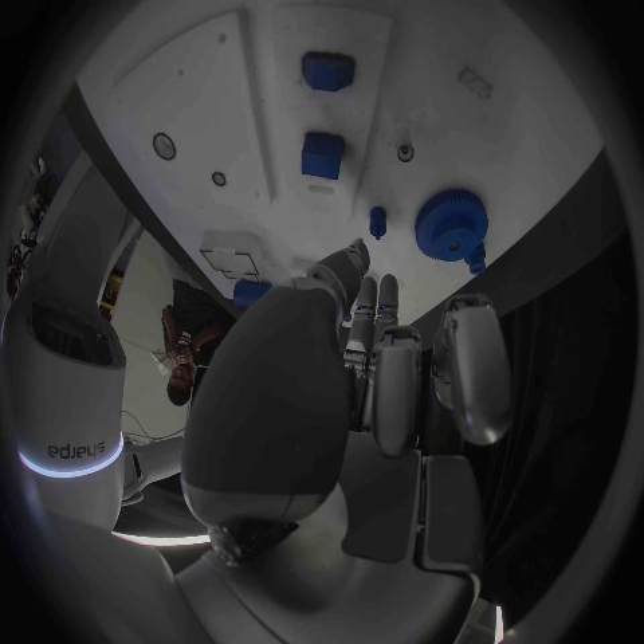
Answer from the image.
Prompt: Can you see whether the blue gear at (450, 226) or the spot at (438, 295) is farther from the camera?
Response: The spot at (438, 295)

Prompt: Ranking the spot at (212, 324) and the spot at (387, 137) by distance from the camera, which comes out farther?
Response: The spot at (212, 324)

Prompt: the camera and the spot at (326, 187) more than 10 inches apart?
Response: No

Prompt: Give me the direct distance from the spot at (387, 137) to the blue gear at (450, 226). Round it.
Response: 3 inches

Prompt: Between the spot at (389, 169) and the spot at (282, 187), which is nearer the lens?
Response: The spot at (389, 169)

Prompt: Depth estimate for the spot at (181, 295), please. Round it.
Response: 39 inches

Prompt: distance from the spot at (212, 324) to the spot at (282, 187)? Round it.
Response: 49 inches

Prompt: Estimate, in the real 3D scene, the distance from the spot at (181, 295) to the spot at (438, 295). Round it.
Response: 54 inches

